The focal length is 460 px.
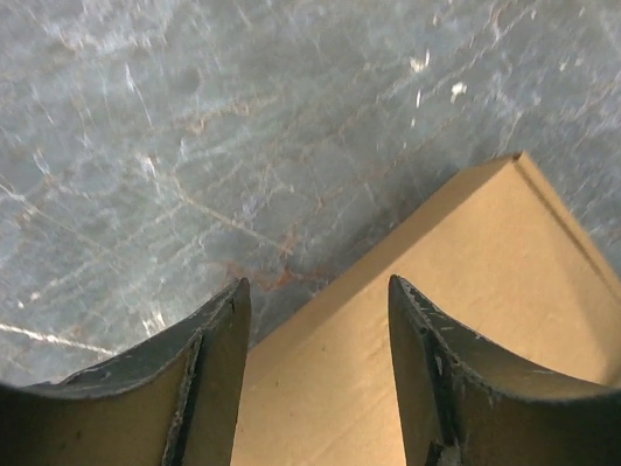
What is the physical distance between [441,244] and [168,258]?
0.124 metres

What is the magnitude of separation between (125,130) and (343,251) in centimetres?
11.8

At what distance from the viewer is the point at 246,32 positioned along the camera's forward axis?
224 mm

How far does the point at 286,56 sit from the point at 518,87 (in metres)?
0.126

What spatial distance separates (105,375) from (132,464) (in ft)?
0.068

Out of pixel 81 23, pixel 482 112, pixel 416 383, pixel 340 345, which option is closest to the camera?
pixel 416 383

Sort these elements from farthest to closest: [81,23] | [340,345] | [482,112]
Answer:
[482,112]
[81,23]
[340,345]

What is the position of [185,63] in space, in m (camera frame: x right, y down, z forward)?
(-0.060, -0.081, 0.219)

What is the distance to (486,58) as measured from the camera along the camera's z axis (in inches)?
9.48

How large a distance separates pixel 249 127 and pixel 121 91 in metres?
0.061

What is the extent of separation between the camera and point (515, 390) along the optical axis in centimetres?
6.1

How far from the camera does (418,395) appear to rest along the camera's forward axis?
4.00 inches

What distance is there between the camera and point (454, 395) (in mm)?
75

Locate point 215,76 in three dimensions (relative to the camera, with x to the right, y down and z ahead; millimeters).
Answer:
(-46, -75, 221)

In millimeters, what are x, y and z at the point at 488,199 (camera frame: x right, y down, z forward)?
(72, -14, 182)

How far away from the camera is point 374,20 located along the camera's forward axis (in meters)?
0.233

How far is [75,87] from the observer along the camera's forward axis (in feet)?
0.697

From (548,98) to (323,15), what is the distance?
0.129 meters

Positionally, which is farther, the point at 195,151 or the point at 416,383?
the point at 195,151

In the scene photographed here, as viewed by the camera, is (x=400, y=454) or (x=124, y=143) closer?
(x=400, y=454)

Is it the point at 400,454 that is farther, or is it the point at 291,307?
the point at 291,307

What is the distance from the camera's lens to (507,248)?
18.3cm

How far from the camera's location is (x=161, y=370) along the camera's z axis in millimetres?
78
